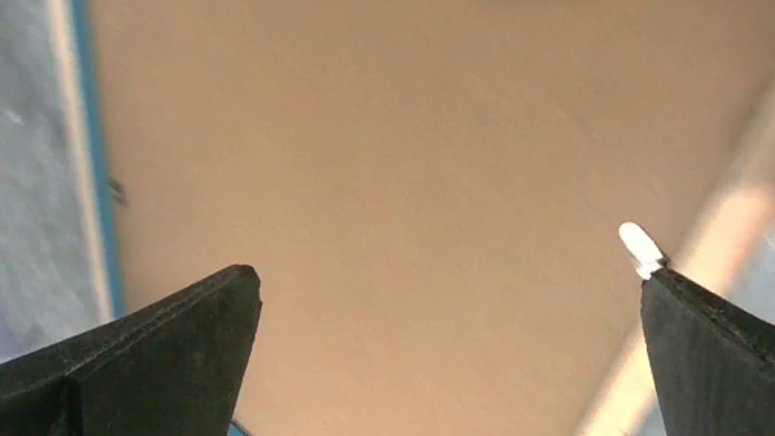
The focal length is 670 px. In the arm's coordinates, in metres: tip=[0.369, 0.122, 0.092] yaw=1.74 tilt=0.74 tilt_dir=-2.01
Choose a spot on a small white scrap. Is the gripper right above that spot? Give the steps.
Small white scrap: at (632, 237)
Spot straight below the gripper: (610, 162)
Gap right in the picture: about 0.010 m
Gap up in the picture: about -0.023 m
Picture right, in the arm's axes = (cos(yaw), sin(yaw)) = (cos(1.74), sin(1.74)) = (-0.168, 0.986)
Picture up, in the arm's axes = (-sin(yaw), cos(yaw)) = (-0.986, -0.168)
Move = gap right * picture right + gap up * picture up = 0.010 * (-0.168, 0.986) + (-0.023) * (-0.986, -0.168) = (0.021, 0.014) m
New position = tip + move = (0.369, 0.122) + (0.021, 0.014) = (0.390, 0.136) m
Length of the move = sqrt(0.021^2 + 0.014^2) = 0.025 m
Lined up (within 0.02 m)? 0.025 >= 0.02, so no
